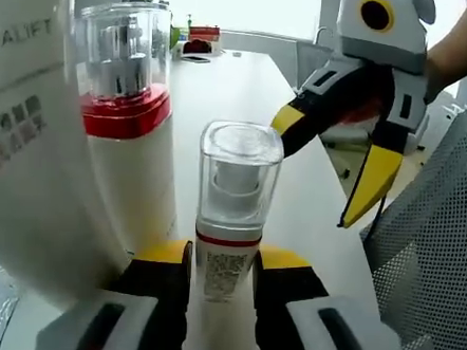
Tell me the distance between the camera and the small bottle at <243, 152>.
2.7 inches

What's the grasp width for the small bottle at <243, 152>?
1.0 inches

